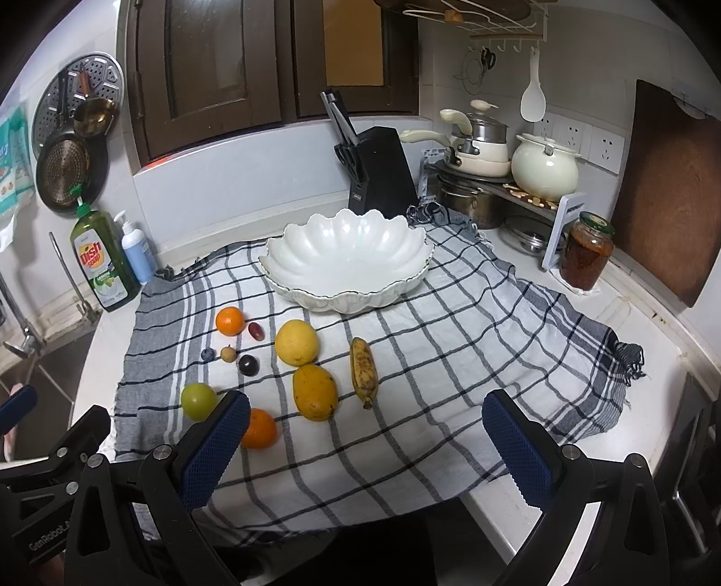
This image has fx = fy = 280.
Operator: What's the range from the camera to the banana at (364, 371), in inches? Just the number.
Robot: 12.2
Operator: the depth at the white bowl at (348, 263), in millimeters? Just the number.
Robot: 531
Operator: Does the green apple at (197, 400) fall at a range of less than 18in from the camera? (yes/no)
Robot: Yes
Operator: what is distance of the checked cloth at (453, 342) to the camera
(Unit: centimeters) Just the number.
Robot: 37.0
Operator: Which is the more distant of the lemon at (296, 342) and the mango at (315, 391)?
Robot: lemon
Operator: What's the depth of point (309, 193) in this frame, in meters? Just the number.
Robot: 0.671
